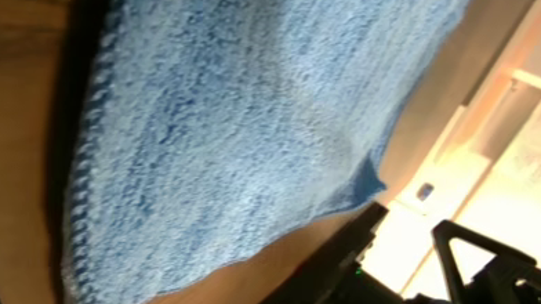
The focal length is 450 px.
camera to the point at [15, 176] distance pls
[cm] No need to be exact. Digits only.
8

In this picture, how far from the camera is the point at [356, 285]? [cm] No need to be exact. Digits only.
46

How far is the point at [407, 83] from the point at [323, 169]? [cm] No need to be exact. Digits only.
12

